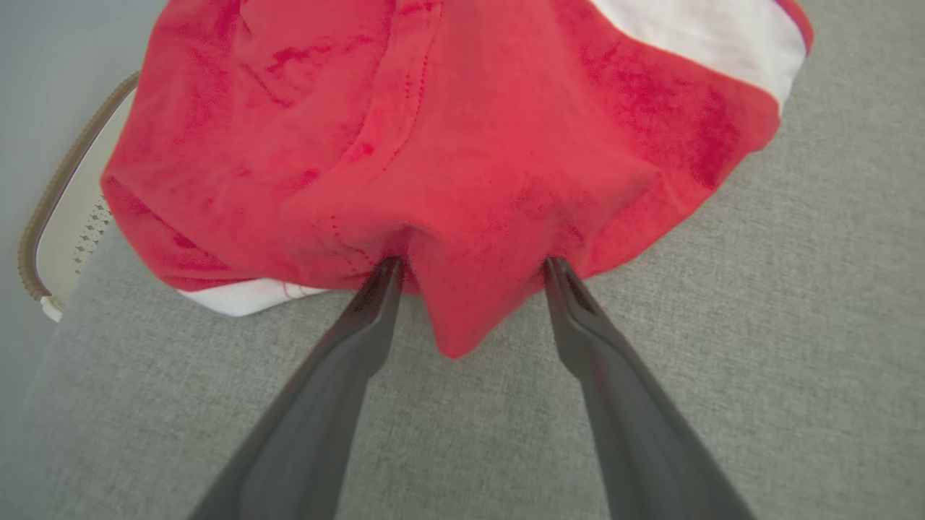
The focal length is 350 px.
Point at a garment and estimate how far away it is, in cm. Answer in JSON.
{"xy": [473, 136], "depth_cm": 8.2}
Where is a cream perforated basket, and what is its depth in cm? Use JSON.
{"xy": [72, 217], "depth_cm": 36.3}
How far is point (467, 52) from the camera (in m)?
0.096
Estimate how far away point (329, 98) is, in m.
0.126
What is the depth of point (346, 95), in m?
0.125
